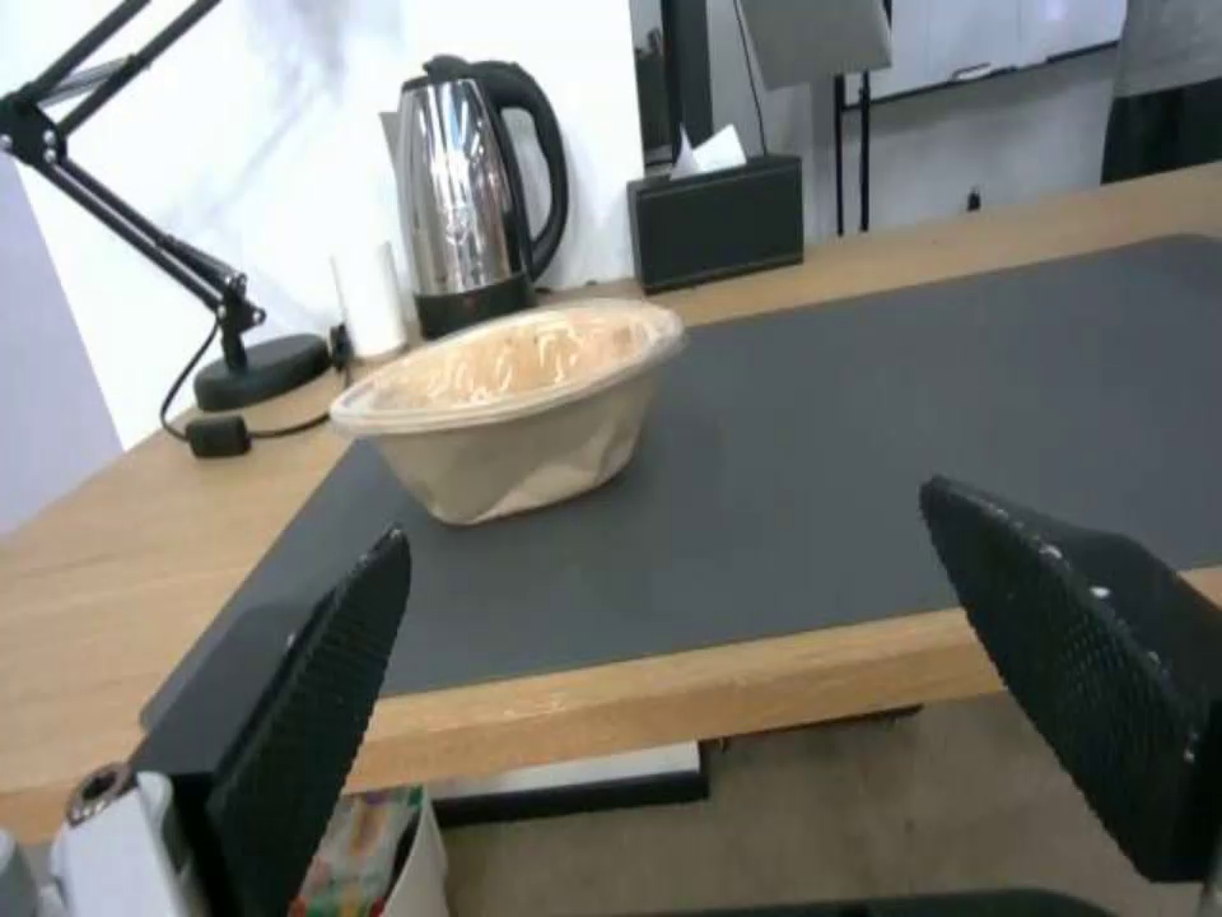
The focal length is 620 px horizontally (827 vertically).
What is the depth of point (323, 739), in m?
0.089
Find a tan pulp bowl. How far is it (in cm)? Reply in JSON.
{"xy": [511, 415], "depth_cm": 30.1}
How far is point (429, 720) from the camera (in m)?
0.251
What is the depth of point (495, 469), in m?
0.332
